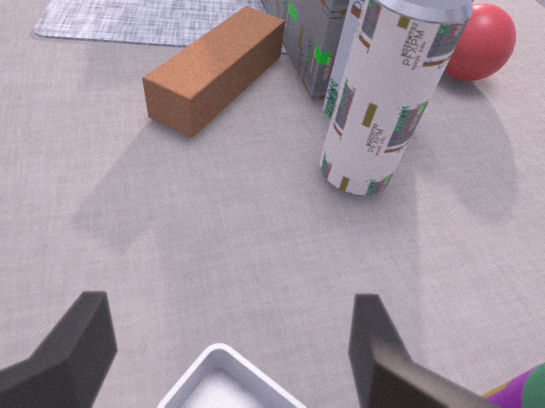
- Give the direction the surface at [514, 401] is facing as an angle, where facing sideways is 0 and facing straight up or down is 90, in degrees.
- About 0°.
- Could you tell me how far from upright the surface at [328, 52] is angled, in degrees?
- About 0°.
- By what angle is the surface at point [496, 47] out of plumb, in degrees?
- About 25°.
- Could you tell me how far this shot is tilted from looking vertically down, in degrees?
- About 39°.
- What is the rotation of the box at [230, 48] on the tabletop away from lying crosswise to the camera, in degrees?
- About 61°.
